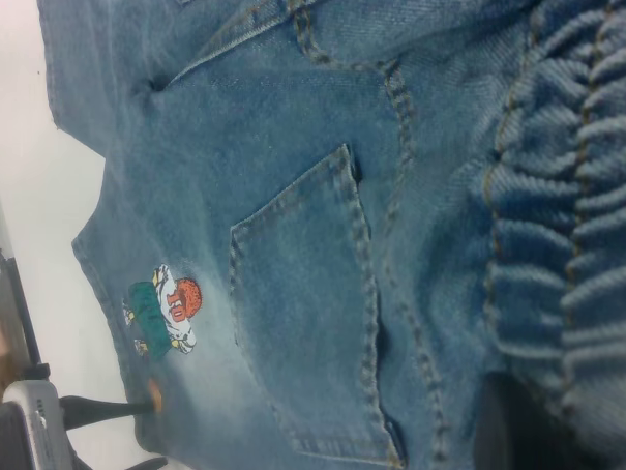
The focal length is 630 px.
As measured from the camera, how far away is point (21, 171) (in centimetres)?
73.9

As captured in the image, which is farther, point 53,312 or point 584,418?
point 53,312

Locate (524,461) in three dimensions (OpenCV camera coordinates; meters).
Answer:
(0.030, 0.032, 0.091)

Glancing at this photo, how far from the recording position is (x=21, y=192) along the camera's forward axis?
770 mm

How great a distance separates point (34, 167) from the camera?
0.68 meters

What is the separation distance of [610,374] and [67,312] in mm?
697

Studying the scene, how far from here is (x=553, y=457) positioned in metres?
0.09

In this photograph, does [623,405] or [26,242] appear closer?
[623,405]

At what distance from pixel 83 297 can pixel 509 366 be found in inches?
22.66

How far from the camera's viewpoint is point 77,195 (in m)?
0.57

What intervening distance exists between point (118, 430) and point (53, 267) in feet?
0.69

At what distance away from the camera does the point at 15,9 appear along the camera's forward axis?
586mm

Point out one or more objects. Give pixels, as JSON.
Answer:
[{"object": "waistband", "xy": [570, 251]}]

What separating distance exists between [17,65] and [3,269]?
1359 millimetres

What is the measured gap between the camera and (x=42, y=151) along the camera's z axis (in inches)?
24.83

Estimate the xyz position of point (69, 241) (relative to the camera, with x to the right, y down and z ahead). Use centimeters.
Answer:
(-24.4, 0.7, 63.1)

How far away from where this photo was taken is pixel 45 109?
0.58 m
